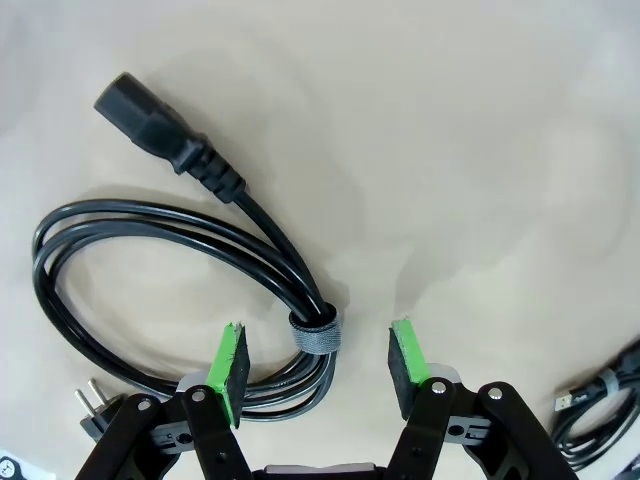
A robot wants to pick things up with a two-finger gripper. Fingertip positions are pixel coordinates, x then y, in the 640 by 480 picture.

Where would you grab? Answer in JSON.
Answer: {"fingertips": [[84, 163], [152, 265]]}

